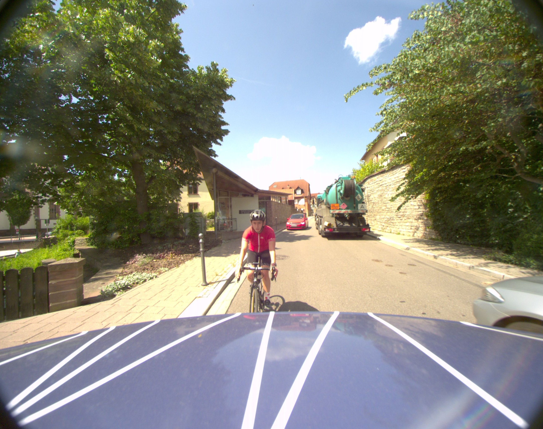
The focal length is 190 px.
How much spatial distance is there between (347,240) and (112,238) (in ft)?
43.4

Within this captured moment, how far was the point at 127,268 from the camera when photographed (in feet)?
19.0

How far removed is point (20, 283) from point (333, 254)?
7643 mm

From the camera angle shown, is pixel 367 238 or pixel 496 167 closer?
pixel 496 167

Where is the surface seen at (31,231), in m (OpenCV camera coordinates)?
(-53.60, 3.41, 42.31)

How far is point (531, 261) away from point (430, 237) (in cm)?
424

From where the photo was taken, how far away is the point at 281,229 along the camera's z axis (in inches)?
683

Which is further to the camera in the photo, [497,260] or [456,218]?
[456,218]

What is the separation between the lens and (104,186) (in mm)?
13052

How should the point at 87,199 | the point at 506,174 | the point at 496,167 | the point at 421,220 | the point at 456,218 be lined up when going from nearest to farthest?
1. the point at 506,174
2. the point at 496,167
3. the point at 456,218
4. the point at 421,220
5. the point at 87,199

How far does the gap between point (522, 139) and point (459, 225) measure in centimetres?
318

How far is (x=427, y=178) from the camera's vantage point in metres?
7.36

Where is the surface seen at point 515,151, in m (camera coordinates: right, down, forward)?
(6.67, -1.80, 5.23)

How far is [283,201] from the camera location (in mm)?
26538

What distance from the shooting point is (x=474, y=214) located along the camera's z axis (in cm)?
670

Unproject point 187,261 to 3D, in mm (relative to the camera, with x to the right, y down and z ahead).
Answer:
(-2854, 1516, 6384)

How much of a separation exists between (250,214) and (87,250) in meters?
10.9

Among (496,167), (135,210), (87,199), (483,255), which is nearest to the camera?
(496,167)

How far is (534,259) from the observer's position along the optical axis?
14.7 ft

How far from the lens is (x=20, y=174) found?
25.7ft

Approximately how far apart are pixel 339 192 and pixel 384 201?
5007 millimetres

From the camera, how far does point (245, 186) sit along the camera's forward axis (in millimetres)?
14058

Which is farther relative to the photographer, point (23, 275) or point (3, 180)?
point (23, 275)
